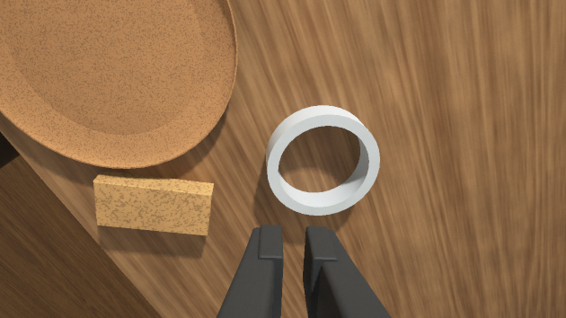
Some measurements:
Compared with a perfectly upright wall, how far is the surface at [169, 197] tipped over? 90 degrees
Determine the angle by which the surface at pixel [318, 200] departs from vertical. 0 degrees
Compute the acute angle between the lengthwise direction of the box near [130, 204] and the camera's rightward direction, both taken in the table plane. 11 degrees
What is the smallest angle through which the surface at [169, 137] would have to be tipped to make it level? 17 degrees
